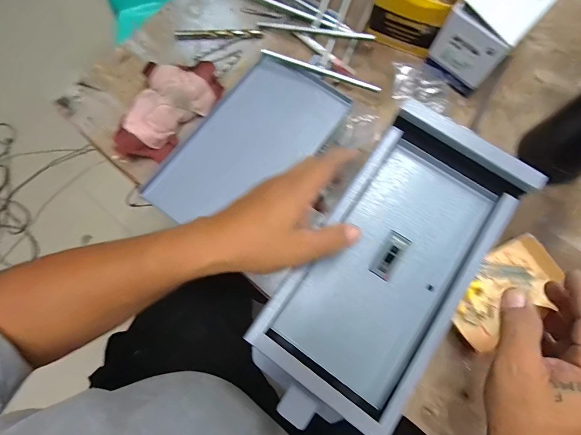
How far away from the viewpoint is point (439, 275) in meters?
0.332

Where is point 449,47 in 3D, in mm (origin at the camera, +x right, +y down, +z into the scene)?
(218, -233, 442)

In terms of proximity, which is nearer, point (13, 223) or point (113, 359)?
point (113, 359)

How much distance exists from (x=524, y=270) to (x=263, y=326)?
34.5 centimetres

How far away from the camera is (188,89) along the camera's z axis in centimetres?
44.6

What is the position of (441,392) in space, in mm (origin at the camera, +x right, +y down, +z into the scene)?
(177, 207, 379)

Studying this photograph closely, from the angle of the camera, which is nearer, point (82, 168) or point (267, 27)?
point (267, 27)

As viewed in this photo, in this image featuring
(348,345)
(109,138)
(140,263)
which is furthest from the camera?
(109,138)

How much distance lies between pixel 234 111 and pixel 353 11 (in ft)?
0.823

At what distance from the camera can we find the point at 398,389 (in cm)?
28.9

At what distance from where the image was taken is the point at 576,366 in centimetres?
23.1

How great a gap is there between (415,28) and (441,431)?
0.529 meters

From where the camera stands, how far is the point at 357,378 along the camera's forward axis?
301mm

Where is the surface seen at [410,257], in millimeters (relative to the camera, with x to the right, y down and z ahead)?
(127, 42, 340)

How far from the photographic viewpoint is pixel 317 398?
0.979 ft

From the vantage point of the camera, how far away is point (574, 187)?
44.1 centimetres

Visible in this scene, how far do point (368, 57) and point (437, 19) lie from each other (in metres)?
0.108

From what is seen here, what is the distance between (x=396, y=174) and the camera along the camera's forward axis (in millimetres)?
359

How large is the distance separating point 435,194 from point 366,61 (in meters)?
0.263

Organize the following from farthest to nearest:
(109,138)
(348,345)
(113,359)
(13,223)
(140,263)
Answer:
(13,223), (113,359), (109,138), (348,345), (140,263)

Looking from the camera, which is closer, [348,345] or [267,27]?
[348,345]

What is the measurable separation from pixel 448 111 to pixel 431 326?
33.1 cm

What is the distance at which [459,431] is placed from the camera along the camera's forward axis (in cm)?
36.4
